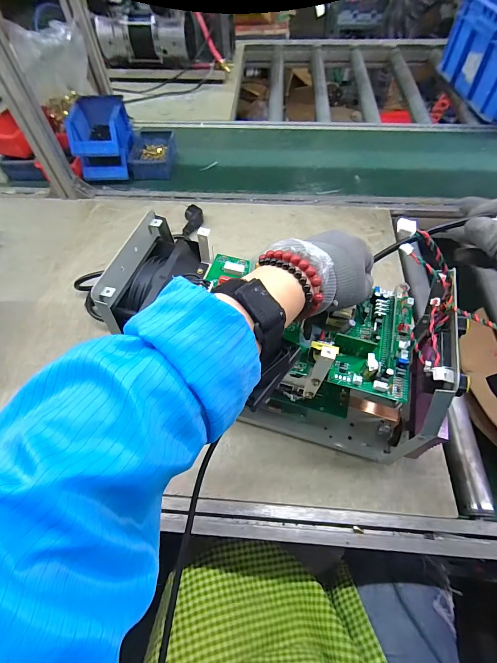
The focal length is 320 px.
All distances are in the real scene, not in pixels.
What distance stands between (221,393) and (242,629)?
49.6cm

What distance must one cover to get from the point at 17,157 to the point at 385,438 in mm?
985

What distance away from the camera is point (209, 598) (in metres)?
0.491

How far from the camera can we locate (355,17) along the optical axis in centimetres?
195.3

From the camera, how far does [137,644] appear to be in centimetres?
49.8

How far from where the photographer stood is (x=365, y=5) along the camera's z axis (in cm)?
188.4

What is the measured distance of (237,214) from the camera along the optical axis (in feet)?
2.378

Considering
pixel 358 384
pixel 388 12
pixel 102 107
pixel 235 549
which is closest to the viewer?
pixel 358 384

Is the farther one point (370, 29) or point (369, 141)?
point (370, 29)

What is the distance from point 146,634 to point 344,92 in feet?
9.085

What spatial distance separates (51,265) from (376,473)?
2.279 feet

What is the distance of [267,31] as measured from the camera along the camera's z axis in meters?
1.268

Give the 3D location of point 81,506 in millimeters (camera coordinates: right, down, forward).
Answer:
(-71, 74, 138)

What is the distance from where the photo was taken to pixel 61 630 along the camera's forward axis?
0.112 meters

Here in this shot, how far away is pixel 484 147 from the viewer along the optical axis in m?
0.877

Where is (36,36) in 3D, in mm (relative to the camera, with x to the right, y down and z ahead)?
(-479, -667, 734)

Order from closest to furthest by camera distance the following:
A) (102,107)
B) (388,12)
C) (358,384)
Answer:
(358,384)
(102,107)
(388,12)

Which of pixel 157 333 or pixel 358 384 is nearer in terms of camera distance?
pixel 157 333

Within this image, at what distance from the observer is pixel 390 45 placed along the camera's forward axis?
128.6 centimetres

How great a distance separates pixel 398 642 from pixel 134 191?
37.78 inches

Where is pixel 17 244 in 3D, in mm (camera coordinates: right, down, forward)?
(-506, -190, 708)

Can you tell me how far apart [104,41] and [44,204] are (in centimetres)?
67.9

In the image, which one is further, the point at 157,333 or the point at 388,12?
the point at 388,12
